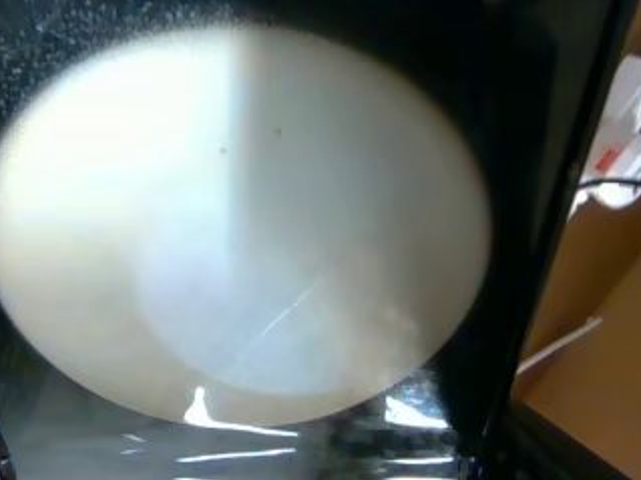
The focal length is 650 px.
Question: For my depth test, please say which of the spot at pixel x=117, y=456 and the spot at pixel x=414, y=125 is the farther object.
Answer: The spot at pixel x=117, y=456.

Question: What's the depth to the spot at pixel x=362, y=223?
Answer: 0.077m.

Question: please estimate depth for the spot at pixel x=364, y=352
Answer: 0.087m.

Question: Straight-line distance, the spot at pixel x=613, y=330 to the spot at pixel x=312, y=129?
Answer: 0.858m.

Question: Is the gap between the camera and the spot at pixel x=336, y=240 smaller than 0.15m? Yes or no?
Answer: Yes.

